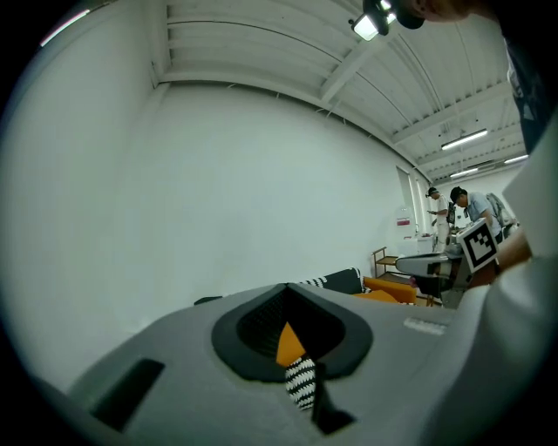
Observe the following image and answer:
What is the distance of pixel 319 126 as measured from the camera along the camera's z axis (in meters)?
1.439

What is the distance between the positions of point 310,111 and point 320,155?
73.1 centimetres

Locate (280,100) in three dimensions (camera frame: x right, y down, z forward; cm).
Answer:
(-2.7, -147.0, 128.8)

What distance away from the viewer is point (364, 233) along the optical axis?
4.795 ft

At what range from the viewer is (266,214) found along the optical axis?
1.066 metres

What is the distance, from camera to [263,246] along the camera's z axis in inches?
40.31

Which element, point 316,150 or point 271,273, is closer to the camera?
point 271,273

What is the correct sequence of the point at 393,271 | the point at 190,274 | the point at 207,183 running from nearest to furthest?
the point at 190,274 → the point at 207,183 → the point at 393,271

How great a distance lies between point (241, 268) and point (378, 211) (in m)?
1.901

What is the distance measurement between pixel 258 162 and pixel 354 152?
1.416 meters

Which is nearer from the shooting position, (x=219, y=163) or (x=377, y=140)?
(x=219, y=163)

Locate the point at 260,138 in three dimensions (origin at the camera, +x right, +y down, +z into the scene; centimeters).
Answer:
(-21.1, -77.3, 112.9)

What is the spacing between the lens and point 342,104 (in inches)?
56.39

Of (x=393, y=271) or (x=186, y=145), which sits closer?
(x=186, y=145)

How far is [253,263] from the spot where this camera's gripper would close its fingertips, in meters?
0.940

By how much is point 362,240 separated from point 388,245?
69.3 centimetres

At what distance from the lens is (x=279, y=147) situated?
119.0 cm

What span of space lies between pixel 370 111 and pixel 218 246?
270.7cm

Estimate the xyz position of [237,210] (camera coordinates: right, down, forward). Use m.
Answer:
(-0.347, -0.075, 0.986)

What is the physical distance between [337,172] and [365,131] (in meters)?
1.443

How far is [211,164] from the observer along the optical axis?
0.948 metres

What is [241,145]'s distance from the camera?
1056 millimetres

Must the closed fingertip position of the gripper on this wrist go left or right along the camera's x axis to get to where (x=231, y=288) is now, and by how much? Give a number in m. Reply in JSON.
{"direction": "left", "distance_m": 0.391}

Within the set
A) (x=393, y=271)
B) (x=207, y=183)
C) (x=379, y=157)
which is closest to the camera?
(x=207, y=183)

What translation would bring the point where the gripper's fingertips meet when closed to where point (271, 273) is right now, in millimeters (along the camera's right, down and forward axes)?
(-95, 382, 904)

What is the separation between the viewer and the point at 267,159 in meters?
1.128

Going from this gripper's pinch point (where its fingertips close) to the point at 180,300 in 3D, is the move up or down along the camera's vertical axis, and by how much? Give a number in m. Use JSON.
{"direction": "down", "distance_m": 0.542}
